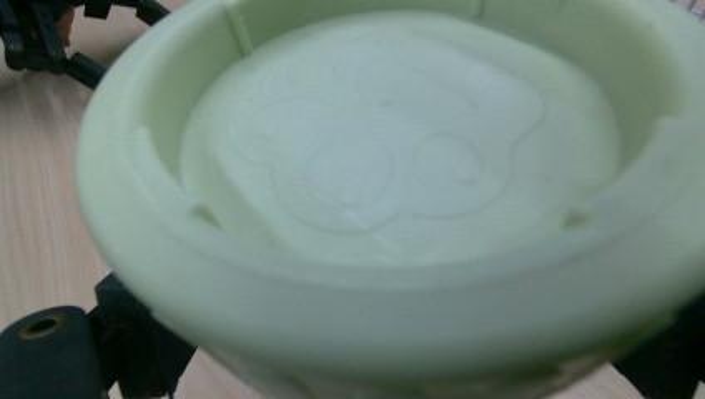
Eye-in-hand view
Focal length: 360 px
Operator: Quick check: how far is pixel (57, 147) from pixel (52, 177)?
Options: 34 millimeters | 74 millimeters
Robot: 34 millimeters
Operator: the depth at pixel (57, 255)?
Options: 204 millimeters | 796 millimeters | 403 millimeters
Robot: 204 millimeters
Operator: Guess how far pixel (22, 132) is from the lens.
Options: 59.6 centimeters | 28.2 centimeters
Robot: 28.2 centimeters
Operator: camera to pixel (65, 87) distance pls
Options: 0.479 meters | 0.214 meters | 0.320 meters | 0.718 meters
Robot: 0.320 meters
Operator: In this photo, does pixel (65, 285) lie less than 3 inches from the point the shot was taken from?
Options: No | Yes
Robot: No
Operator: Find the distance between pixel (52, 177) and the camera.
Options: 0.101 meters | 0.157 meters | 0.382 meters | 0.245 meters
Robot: 0.245 meters
